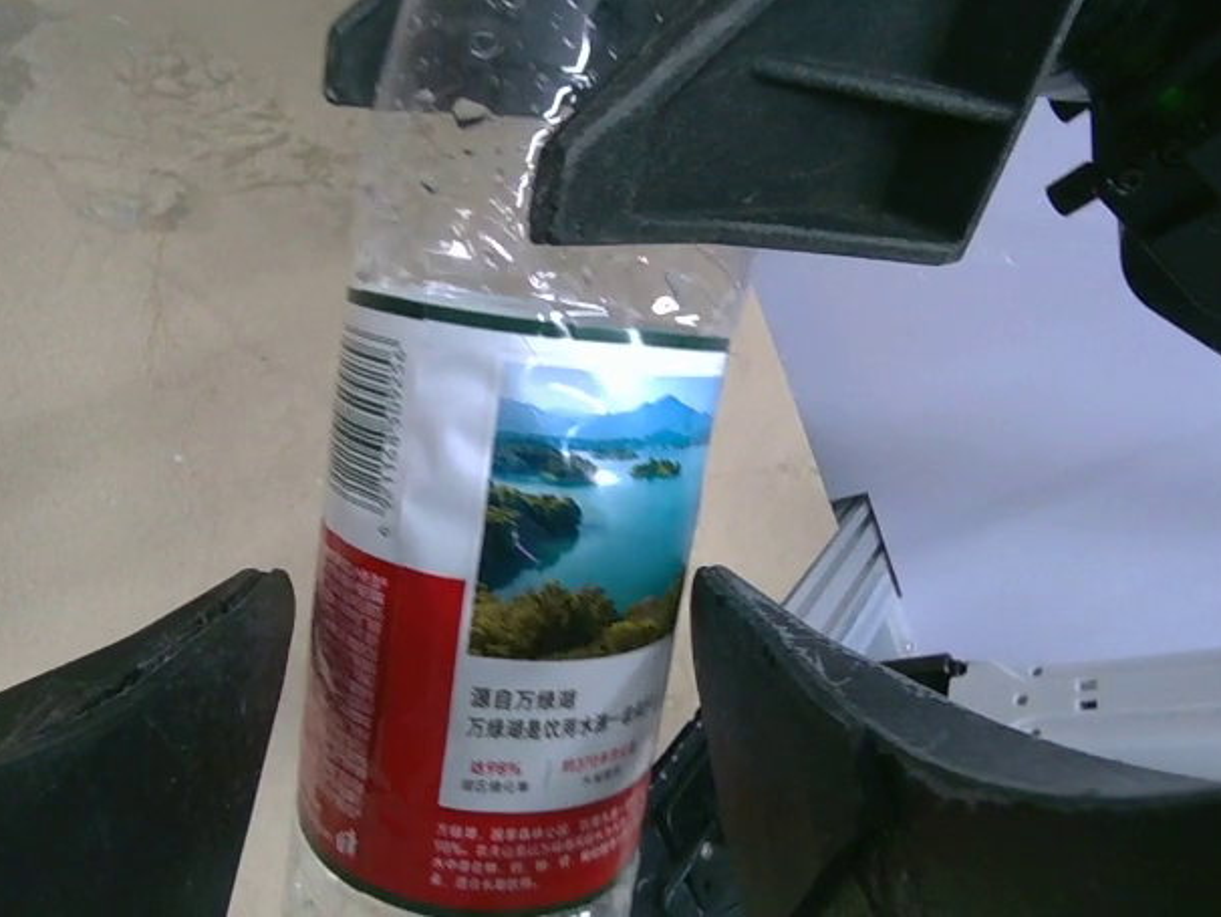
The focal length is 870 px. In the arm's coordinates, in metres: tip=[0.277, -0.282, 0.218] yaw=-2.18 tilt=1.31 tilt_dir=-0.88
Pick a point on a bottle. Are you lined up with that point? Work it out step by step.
Bottle: at (534, 357)
Spot straight below the gripper: (489, 582)
Offset right in the picture ~ -0.031 m, ignoring height (the point only appears right of the landing spot because of the viewpoint)
Offset up in the picture ~ 0.018 m
Picture right, in the arm's axes = (cos(yaw), sin(yaw)) = (cos(-2.18), sin(-2.18)) = (-0.572, -0.820)
Picture up, in the arm's axes = (-sin(yaw), cos(yaw)) = (0.820, -0.572)
Move = offset right * picture right + offset up * picture up = -0.031 * (-0.572, -0.820) + 0.018 * (0.820, -0.572) = (0.032, 0.015) m
New position = tip + move = (0.277, -0.282) + (0.032, 0.015) = (0.309, -0.267) m
Length of the move = sqrt(0.032**2 + 0.015**2) = 0.035 m
Lined up (within 0.02 m)? 0.035 >= 0.02, so no
